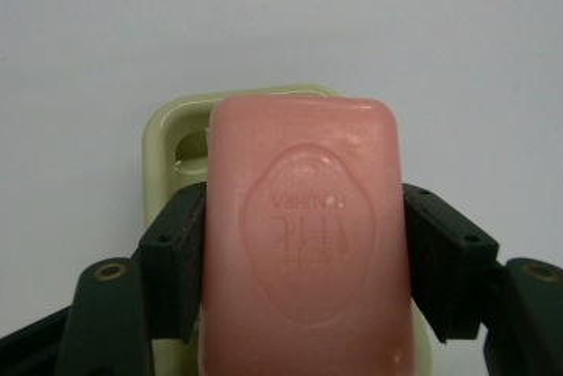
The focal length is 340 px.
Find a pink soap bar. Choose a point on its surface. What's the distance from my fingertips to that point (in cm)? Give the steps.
Where the fingertips would meet: pixel (293, 210), depth ≈ 11.4 cm
Pink soap bar: pixel (307, 309), depth ≈ 7.2 cm
Ahead = object depth − fingertip depth = 7.2 − 11.4 = -4.2 cm
Right of the fingertips ≈ -0.1 cm
Down from the fingertips ≈ 1.8 cm
Total distance = √(ahead² + right² + down²) = √((-4.2)² + (-0.1)² + 1.8²) = 4.6 cm
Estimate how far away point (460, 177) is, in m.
0.166
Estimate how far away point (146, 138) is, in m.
0.128
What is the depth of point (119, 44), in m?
0.182
